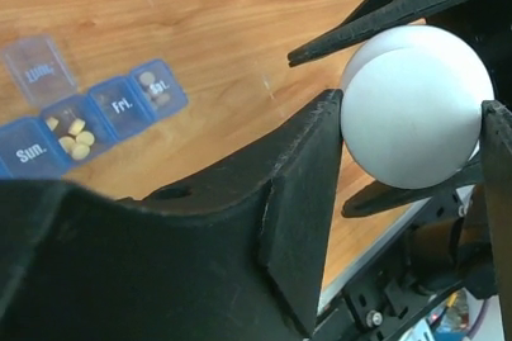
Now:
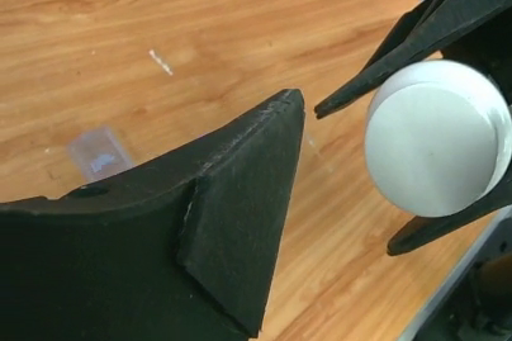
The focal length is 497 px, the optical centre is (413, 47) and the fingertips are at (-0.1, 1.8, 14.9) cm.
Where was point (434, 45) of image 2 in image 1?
[425, 9]
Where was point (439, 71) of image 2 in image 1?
[428, 38]
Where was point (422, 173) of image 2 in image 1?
[401, 143]
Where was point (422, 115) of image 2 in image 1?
[408, 82]
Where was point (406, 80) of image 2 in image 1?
[393, 42]
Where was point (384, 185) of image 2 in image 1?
[358, 151]
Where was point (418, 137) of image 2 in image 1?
[402, 106]
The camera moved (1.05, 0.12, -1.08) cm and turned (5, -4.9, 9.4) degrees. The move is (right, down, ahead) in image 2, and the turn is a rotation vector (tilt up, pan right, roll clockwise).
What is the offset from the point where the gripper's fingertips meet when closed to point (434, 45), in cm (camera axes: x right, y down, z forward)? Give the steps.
Same point in image 1: (425, 9)
Lens distortion: small
Corrected for the turn = (425, 9) rotated by (-5, 4.9, -9.4) degrees = (465, 47)
Shift in x = 465 − 434 = 31 px
Pixels from centre = 465 − 413 = 52 px
Depth = (focal length × move right − pixels from centre × move ahead) / shift = (497 × 1.05 − 52 × (-1.08)) / 31 = (521.85 − (-56.16)) / 31 = 578.01 / 31 = 18.6 cm
Right of the camera = (x − centre x) × depth / focal length = (434 − 413) × 18.6 / 497 = 0.8 cm
Down from the camera = (y − centre y) × depth / focal length = (45 − 47) × 18.6 / 497 = -0.1 cm
Offset = (right, down, depth) − fingertips = (0.8, -0.1, 18.6) − (-0.1, 1.8, 14.9) = (0.9, -1.9, 3.7) cm
Between the fingers? no
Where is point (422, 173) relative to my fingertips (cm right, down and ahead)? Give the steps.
Same point in image 1: (401, 143)
Lens distortion: small
Corrected for the turn = (401, 143) rotated by (-5, 4.9, -9.4) degrees = (463, 186)
Shift in x = 463 − 422 = 41 px
Pixels from centre = 463 − 413 = 50 px
Depth = (focal length × move right − pixels from centre × move ahead) / shift = (497 × 1.05 − 50 × (-1.08)) / 41 = (521.85 − (-54)) / 41 = 575.85 / 41 = 14.0 cm
Right of the camera = (x − centre x) × depth / focal length = (422 − 413) × 14.0 / 497 = 0.3 cm
Down from the camera = (y − centre y) × depth / focal length = (173 − 47) × 14.0 / 497 = 3.5 cm
Offset = (right, down, depth) − fingertips = (0.3, 3.5, 14.0) − (-0.1, 1.8, 14.9) = (0.4, 1.7, -0.9) cm
Between the fingers? yes
